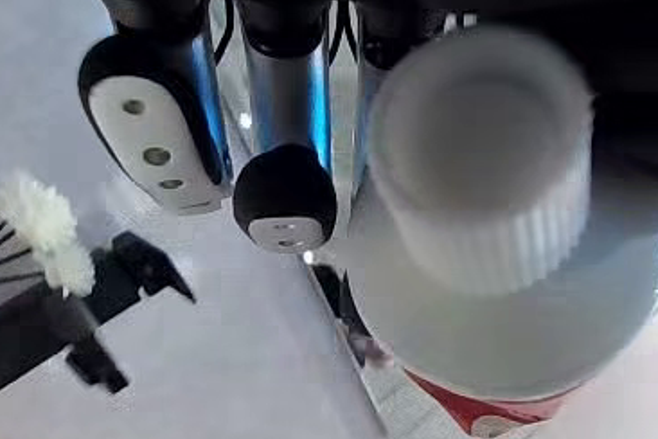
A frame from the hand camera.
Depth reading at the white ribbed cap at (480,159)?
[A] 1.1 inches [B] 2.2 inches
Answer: [B] 2.2 inches
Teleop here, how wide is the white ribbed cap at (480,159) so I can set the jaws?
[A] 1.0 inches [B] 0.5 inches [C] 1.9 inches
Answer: [A] 1.0 inches
